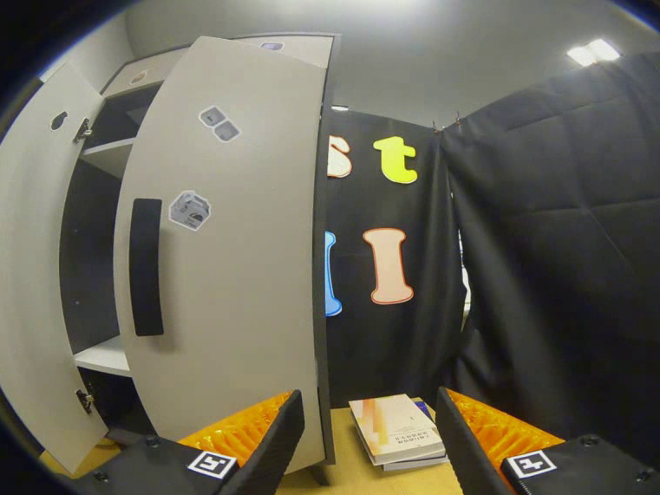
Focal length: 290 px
Query: i need the depth for the spot at pixel x=264, y=171
Answer in meters.
Result: 0.337 m
Query: From where this photo was taken, how far away is the spot at pixel x=354, y=140 (meters)?
Result: 1.001 m
Query: The spot at pixel x=352, y=328 — depth (meters)?
Result: 0.813 m
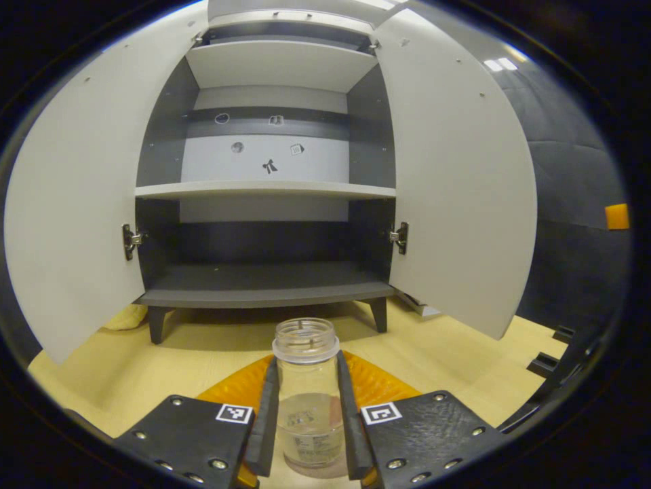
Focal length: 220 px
Query: i need the depth for the spot at pixel x=169, y=210
Answer in meters.
Result: 0.416 m
Query: From where this photo was taken, how far away is the cabinet at x=269, y=190 (meters)?
Result: 0.325 m
Query: The light wooden tabletop at x=178, y=353 — depth (meters)?
Result: 0.303 m
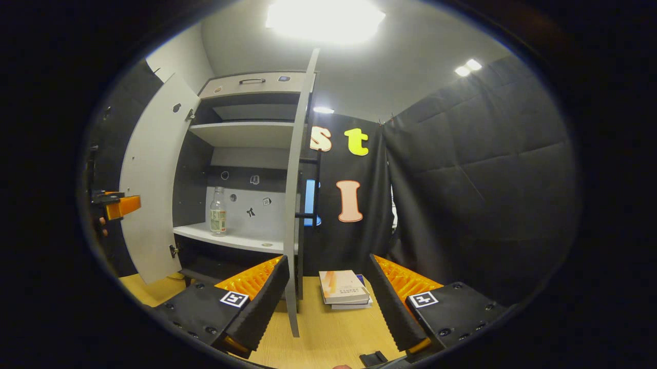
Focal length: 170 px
Query: i need the depth for the spot at pixel x=429, y=270
Answer in meters.
Result: 0.615 m
Query: From where this photo was taken, how far away is the bottle at x=218, y=212 (meters)?
Result: 0.448 m
Query: The spot at pixel x=282, y=143 — depth (meters)?
Result: 0.681 m
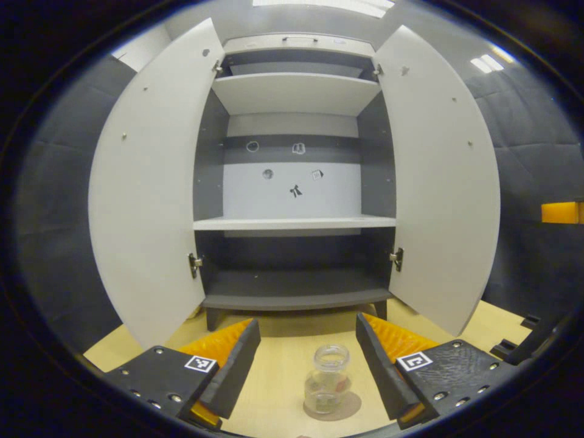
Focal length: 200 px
Query: i need the depth for the pale shelf at x=294, y=224
Answer in meters.
Result: 0.391 m
Query: From where this photo was taken, how far away is the cabinet at x=294, y=298 (meters)?
Result: 0.433 m
Query: The spot at pixel x=179, y=171 — depth (meters)?
Result: 0.346 m
